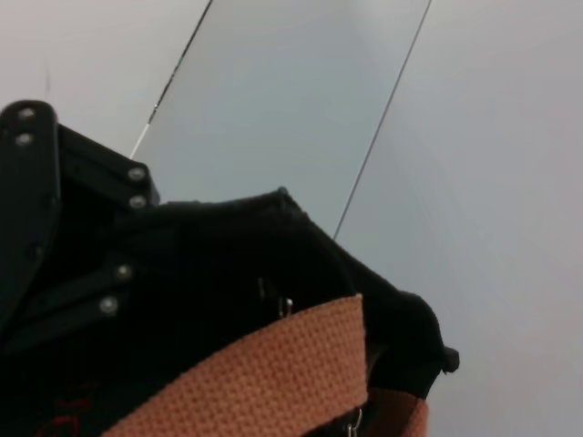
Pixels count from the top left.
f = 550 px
Query: Is the surface at 393,259 farther from the camera than the surface at 292,18, or is it the other way around?
Result: The surface at 292,18.
Query: I'm trying to tell which is farther from the camera, the surface at 23,92 or the surface at 557,16.
Result: The surface at 23,92.
Query: Figure out whether the surface at 268,22 or the surface at 489,60 is nearer the camera.
Result: The surface at 489,60.
Query: The surface at 231,43: less than 160 cm from camera? Write 1 for yes and 0 for no.
Result: 1
Query: distance between the surface at 231,43 and the surface at 557,16? Round it.
Result: Roughly 44 cm.
